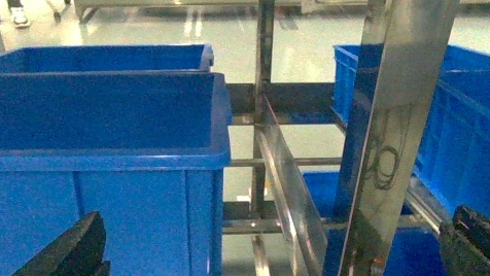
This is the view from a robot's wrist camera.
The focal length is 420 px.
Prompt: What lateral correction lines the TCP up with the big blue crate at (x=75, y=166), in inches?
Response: left by 6.0 in

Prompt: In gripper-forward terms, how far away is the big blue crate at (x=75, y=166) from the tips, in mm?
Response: approximately 218 mm

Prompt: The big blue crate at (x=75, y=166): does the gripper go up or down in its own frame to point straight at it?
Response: down

